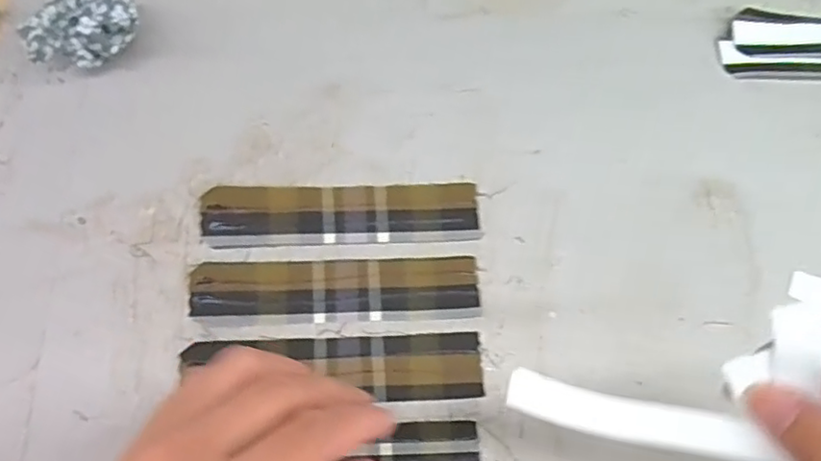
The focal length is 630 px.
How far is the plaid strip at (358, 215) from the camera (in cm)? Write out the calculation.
Opposite edges: (201, 217), (478, 213)
Actual size ≈ 14.3 cm
Size in the image = √((478 - 201)² + (217 - 213)²) = 277 px
Distance from the camera = focal length × actual size / size in the image = 630 × 14.3 / 277 = 32.5 cm
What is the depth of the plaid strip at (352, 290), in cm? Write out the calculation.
Opposite edges: (189, 293), (477, 288)
Actual size ≈ 14.3 cm
Size in the image = √((477 - 189)² + (293 - 288)²) = 288 px
Distance from the camera = focal length × actual size / size in the image = 630 × 14.3 / 288 = 31.3 cm
